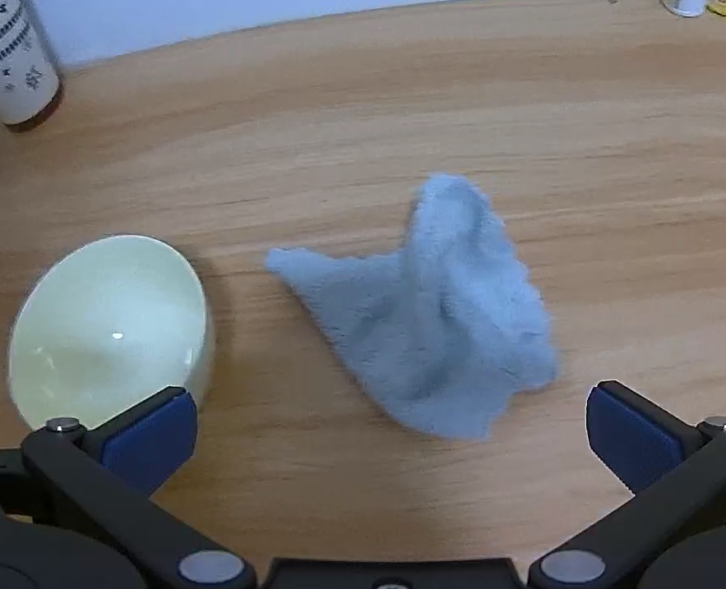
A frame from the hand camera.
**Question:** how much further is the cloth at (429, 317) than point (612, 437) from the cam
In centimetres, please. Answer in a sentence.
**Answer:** The cloth at (429, 317) sits deeper in the scene than point (612, 437), by 14.6 cm.

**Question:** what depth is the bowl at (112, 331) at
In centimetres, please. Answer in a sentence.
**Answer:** The range from the camera to the bowl at (112, 331) is 29.2 cm.

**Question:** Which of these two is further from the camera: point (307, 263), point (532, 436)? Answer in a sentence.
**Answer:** Out of point (307, 263) and point (532, 436), the one further from the camera is point (307, 263).

